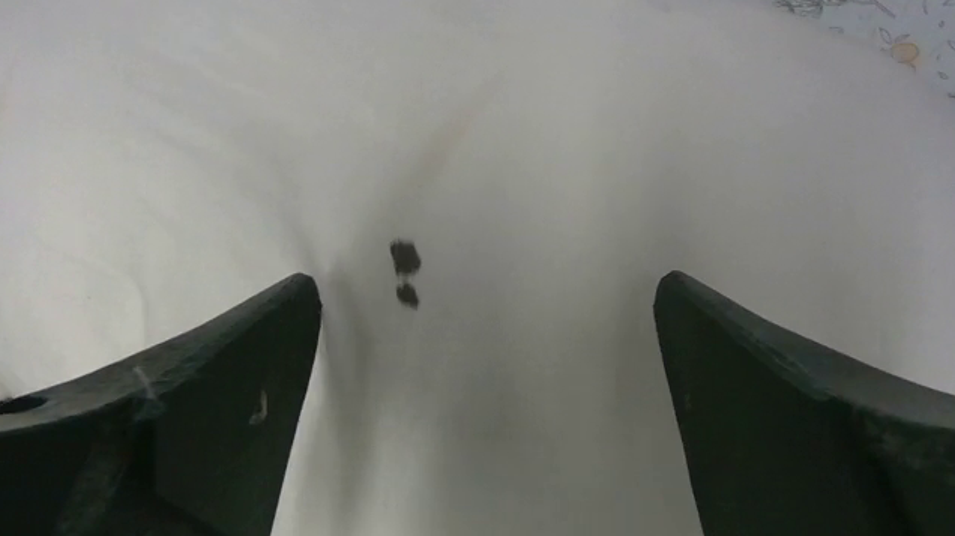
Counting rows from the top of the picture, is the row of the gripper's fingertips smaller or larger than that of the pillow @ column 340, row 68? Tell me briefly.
The row number is larger for the gripper's fingertips.

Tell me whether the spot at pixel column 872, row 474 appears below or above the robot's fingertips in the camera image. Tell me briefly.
In the camera image, the spot at pixel column 872, row 474 is below the robot's fingertips.

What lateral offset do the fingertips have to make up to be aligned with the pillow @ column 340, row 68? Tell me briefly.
Probably 4.3 cm to the left.

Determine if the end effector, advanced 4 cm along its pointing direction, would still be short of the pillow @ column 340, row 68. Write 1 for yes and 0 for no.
1

